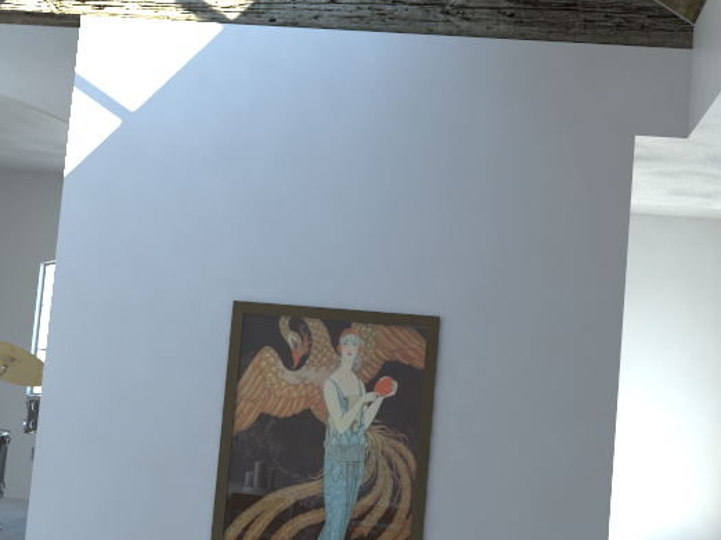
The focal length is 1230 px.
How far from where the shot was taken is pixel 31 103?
19.3ft

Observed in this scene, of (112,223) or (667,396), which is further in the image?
(667,396)

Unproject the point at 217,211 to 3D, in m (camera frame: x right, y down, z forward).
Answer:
(-0.51, -0.21, 4.41)

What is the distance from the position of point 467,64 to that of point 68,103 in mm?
2322

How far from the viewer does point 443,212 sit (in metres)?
4.32

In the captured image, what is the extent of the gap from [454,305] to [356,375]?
42 cm

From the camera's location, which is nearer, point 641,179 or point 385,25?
point 385,25

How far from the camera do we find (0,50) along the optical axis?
593 cm

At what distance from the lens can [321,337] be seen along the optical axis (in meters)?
4.32

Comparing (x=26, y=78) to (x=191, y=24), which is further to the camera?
(x=26, y=78)

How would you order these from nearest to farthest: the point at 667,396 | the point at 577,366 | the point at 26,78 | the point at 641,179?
the point at 577,366 → the point at 641,179 → the point at 26,78 → the point at 667,396

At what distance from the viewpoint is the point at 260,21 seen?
4481 mm

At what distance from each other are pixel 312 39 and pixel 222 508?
1.70 meters

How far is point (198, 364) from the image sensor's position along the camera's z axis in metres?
4.37

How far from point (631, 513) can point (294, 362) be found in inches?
267

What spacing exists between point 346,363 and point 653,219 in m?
6.83

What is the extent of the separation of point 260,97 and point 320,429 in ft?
3.96

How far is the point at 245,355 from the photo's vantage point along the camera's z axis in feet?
14.3

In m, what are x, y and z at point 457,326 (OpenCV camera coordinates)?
(0.34, 0.20, 4.27)

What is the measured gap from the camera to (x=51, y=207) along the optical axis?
36.9ft

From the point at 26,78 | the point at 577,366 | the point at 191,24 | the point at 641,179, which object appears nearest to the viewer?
the point at 577,366

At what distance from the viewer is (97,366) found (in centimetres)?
442

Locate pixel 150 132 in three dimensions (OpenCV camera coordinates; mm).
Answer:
(-762, -499, 4474)
